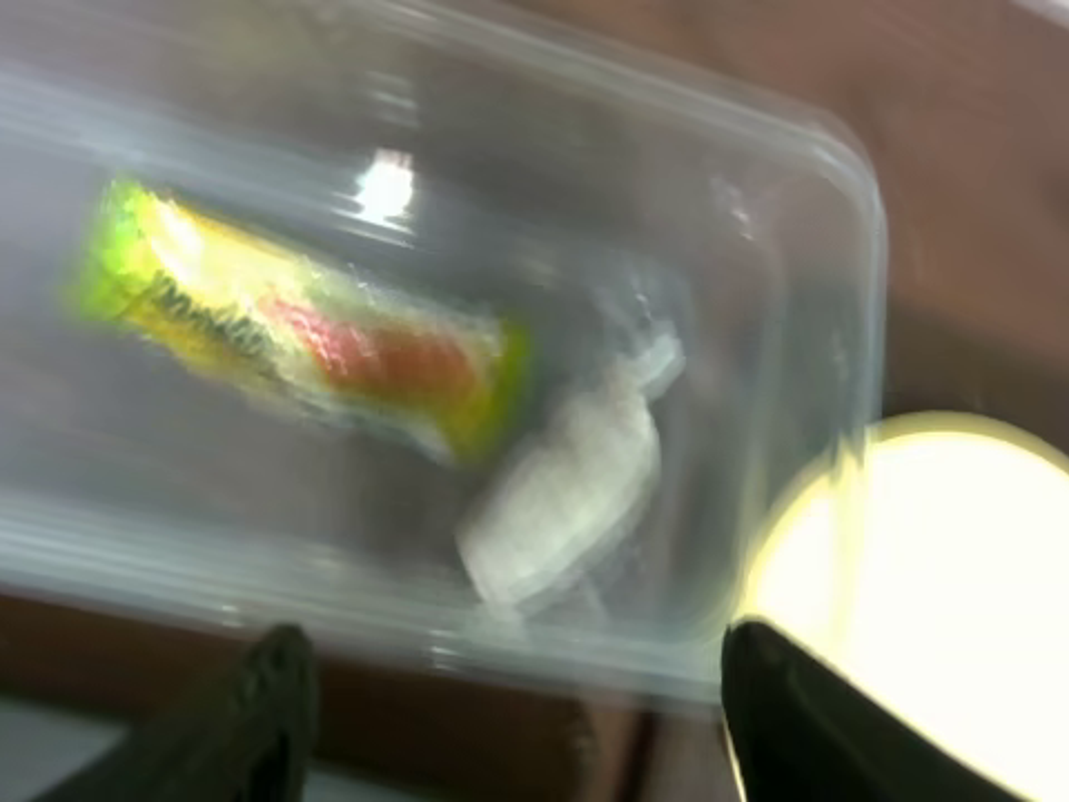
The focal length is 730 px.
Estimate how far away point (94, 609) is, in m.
0.211
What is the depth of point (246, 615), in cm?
21.9
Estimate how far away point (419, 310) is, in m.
0.250
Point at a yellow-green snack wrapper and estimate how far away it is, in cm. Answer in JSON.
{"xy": [337, 346], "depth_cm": 23.7}
